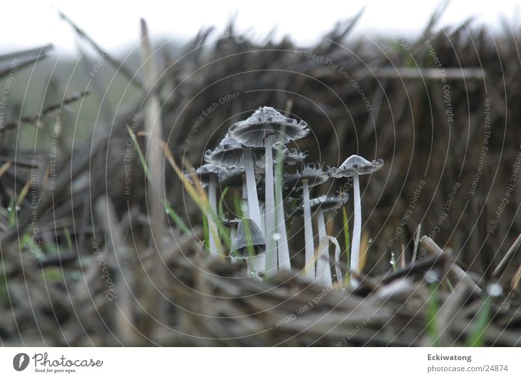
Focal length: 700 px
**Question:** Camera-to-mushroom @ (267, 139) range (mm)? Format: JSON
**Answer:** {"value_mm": 325}

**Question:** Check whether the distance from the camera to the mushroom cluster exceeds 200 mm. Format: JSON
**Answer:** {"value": true}

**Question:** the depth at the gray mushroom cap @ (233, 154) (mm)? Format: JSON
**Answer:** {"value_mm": 344}

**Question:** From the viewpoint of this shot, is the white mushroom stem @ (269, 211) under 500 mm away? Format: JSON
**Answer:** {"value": true}

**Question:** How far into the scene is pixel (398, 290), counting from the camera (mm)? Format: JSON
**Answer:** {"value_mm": 277}

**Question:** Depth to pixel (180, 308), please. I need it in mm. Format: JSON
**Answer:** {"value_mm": 263}

